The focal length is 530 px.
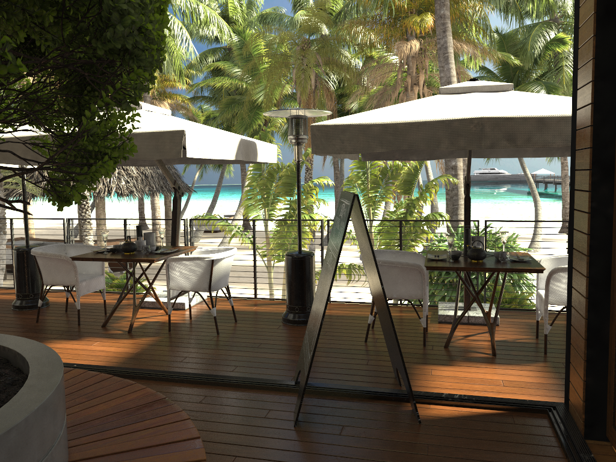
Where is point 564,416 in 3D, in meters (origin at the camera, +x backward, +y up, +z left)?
(-3.22, -1.18, -1.55)

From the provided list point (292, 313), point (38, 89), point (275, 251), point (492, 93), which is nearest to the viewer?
point (38, 89)

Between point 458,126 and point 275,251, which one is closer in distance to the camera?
point 458,126

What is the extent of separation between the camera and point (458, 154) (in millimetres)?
5901

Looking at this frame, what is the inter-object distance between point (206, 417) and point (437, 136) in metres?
2.38

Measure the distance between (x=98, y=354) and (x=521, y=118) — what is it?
384 cm

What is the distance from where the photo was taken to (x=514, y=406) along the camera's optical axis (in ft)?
11.0

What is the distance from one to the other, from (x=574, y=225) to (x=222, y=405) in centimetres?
249

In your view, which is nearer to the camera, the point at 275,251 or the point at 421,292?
the point at 421,292

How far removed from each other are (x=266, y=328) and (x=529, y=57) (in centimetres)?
2784

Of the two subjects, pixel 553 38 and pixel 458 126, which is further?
pixel 553 38

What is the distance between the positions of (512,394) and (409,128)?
194 centimetres

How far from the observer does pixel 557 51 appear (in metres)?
30.7

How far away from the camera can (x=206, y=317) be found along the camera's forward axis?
573 cm

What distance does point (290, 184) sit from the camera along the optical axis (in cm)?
1092

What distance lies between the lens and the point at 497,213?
51743 mm

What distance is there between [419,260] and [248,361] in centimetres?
188

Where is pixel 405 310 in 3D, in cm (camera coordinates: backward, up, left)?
(-590, -99, -107)

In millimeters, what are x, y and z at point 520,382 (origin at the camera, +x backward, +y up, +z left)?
(-3823, -1162, -1524)

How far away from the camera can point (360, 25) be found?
18.8 meters

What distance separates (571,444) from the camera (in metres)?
2.92

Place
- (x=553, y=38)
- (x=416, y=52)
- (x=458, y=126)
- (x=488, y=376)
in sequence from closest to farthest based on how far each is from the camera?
1. (x=458, y=126)
2. (x=488, y=376)
3. (x=416, y=52)
4. (x=553, y=38)

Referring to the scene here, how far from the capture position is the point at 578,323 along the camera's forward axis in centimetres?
309
